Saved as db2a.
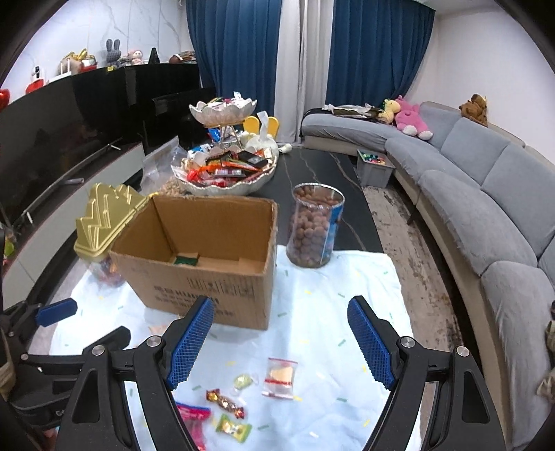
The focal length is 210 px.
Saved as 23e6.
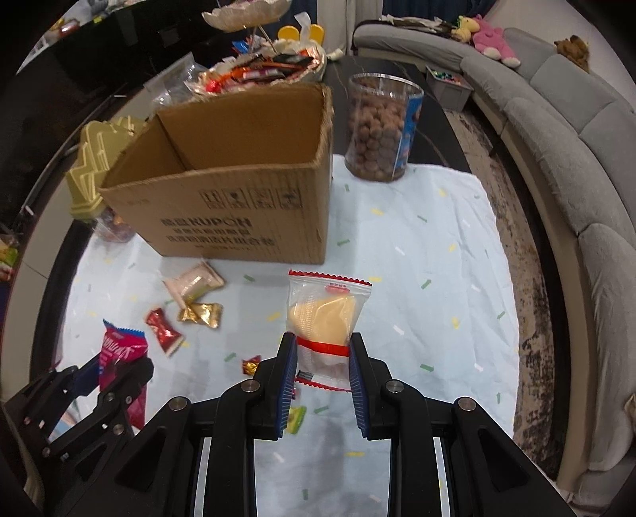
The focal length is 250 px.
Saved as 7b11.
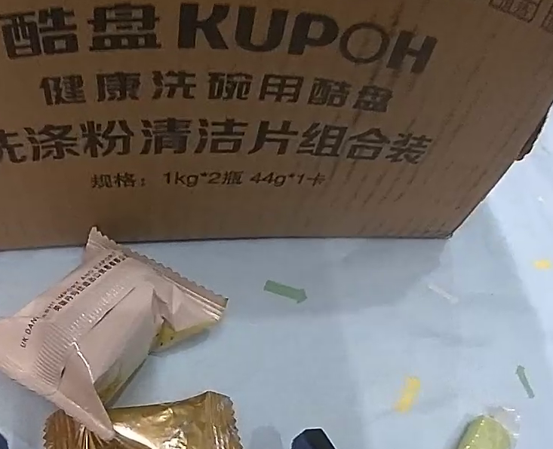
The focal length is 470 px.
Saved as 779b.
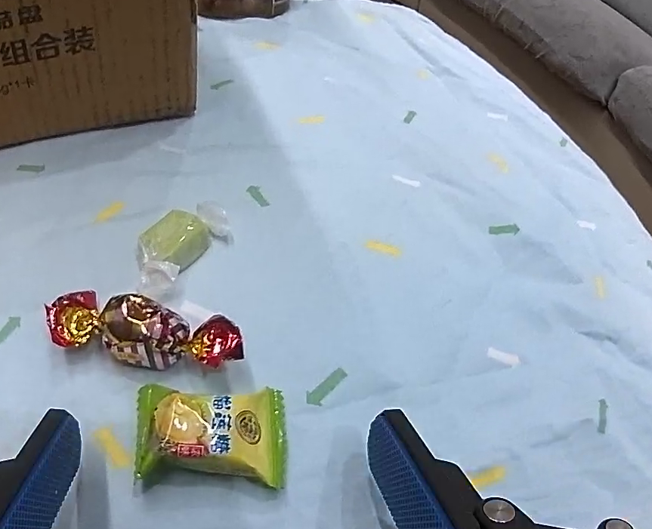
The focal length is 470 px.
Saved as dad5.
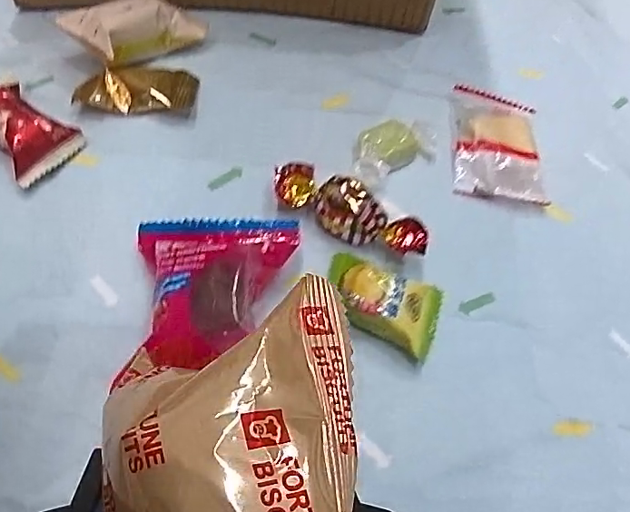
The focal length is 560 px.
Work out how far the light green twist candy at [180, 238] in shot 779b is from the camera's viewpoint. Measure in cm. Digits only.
16.1

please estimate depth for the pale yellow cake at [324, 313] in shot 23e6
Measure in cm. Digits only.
12.2

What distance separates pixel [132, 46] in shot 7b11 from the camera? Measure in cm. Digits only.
9.6

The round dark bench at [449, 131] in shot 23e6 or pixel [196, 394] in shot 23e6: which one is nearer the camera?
pixel [196, 394] in shot 23e6

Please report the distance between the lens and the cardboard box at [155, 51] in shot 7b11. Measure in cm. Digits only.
9.9

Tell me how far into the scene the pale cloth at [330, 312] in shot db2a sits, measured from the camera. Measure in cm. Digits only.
34.9

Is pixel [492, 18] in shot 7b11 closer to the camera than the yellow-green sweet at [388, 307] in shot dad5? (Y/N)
Y.

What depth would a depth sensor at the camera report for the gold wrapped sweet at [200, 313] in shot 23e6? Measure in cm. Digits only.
25.4

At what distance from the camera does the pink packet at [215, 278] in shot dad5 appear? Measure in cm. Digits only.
16.5

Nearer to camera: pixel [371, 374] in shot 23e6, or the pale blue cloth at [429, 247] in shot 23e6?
pixel [371, 374] in shot 23e6

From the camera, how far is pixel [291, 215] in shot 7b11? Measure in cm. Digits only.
16.3

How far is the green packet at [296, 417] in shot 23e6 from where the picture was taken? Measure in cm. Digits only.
20.8

